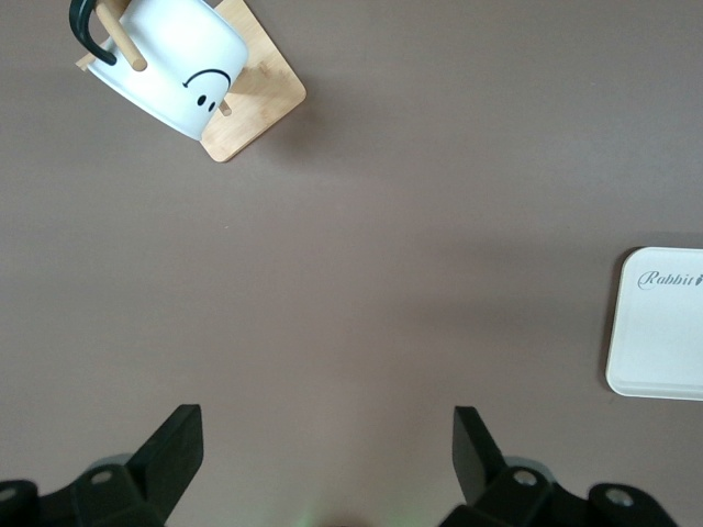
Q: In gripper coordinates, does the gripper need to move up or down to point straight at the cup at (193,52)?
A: up
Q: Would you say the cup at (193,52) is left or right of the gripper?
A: left
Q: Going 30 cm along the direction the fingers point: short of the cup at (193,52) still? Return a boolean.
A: false
